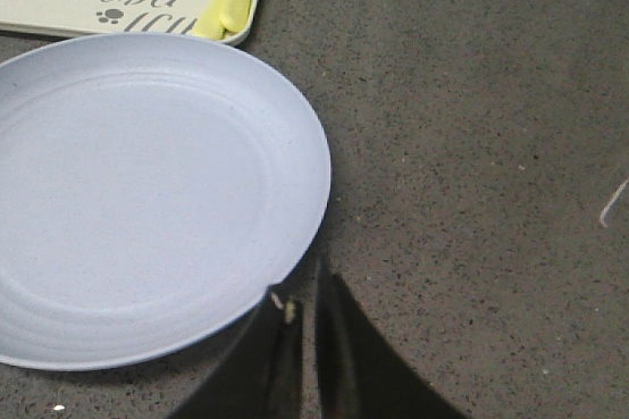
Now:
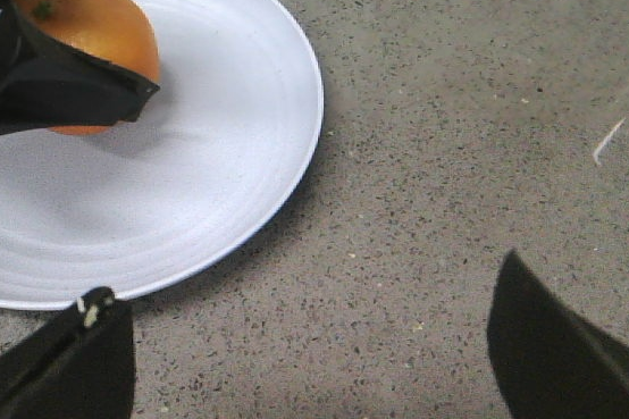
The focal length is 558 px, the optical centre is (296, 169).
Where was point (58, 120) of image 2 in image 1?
moved
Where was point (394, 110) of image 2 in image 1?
[398, 177]
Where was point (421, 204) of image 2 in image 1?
[427, 267]
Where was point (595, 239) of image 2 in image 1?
[596, 299]
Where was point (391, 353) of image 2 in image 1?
hidden
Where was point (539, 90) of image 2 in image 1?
[535, 157]
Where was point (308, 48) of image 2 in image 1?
[316, 121]
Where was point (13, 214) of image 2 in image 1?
[40, 279]
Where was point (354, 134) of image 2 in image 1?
[361, 200]
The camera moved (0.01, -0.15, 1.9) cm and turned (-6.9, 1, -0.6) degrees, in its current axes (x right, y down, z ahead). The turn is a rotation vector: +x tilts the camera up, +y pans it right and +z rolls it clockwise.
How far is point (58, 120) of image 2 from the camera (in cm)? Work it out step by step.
In image 1: it moved, so can't triangulate
Estimated depth ~ 22.3 cm
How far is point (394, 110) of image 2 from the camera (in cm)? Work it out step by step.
In image 1: (398, 177)
Lens distortion: small
Corrected for the turn = (398, 177) rotated by (6.9, -1, 0.6) degrees = (389, 111)
Disparity in x = 389 - 394 = -5 px, too small to triangulate
Estimated depth ~ 32.1 cm
